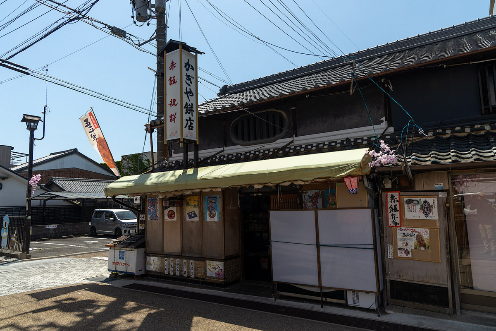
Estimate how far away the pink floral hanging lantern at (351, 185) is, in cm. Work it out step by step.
Opposite edges: (351, 176), (351, 194)
Real span ≈ 35.4 cm
Span in pixels = 194 - 176 = 18 px
Focal length ≈ 310 px
Distance from the camera = focal length · real span / span in pixels = 310 · 35.4 / 18 = 609.7 cm
